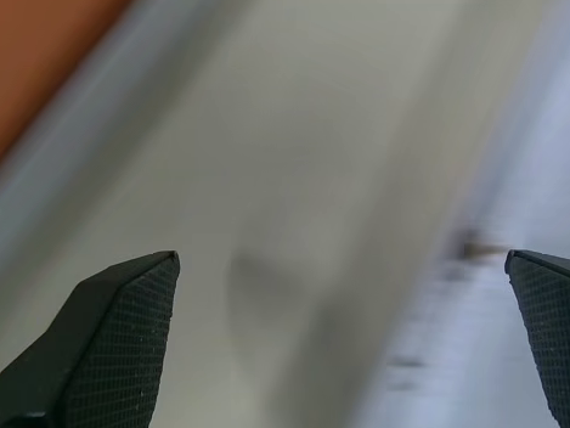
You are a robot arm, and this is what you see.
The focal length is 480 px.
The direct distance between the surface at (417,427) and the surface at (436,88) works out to 9.1 cm.
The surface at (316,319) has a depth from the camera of 12.2 cm.
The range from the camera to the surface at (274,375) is 11.9 cm.
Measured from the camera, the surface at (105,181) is 12.2 cm away.
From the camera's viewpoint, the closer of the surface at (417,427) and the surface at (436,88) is the surface at (417,427).
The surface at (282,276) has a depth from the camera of 12.5 cm.
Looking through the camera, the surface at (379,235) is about 12.6 cm away.
